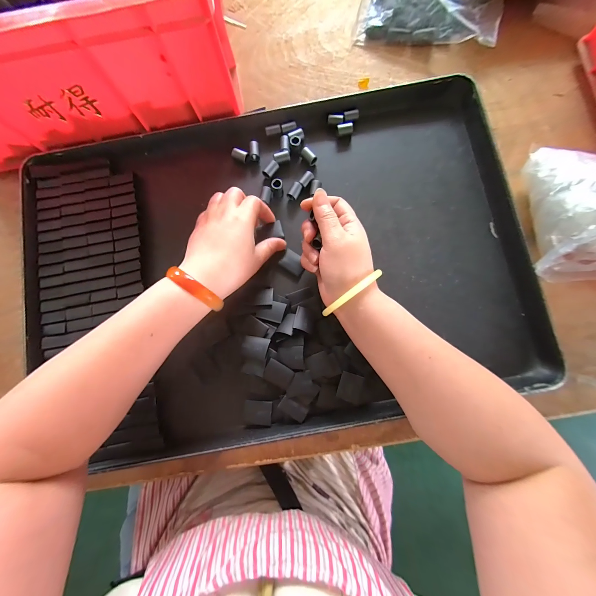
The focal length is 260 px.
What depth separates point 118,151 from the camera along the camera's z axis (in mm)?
346

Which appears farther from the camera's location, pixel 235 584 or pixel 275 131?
pixel 275 131

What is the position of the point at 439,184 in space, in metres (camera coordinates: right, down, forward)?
(0.182, -0.146, 0.332)

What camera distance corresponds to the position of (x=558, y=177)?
0.28m

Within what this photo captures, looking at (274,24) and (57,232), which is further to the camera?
(274,24)

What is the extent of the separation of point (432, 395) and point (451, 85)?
0.38 meters

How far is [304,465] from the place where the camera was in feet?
1.25

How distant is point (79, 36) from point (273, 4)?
30.2cm

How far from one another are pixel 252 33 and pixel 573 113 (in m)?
0.46

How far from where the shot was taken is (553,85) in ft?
1.15

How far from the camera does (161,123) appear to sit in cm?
33.6

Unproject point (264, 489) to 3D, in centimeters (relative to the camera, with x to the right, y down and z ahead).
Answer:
(-4.6, 26.0, 35.2)

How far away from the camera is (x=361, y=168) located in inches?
13.47

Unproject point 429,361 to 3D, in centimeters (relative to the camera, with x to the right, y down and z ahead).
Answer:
(11.4, 5.5, 22.5)

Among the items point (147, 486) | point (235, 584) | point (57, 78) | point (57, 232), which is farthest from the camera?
point (147, 486)

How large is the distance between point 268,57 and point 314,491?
631 millimetres

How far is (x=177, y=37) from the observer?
24.9cm

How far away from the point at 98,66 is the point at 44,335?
0.30 meters

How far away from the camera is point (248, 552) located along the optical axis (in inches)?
8.21

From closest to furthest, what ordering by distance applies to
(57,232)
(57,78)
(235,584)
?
(235,584)
(57,78)
(57,232)

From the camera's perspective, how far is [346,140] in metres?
0.35

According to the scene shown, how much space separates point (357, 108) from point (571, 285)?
34.5 centimetres
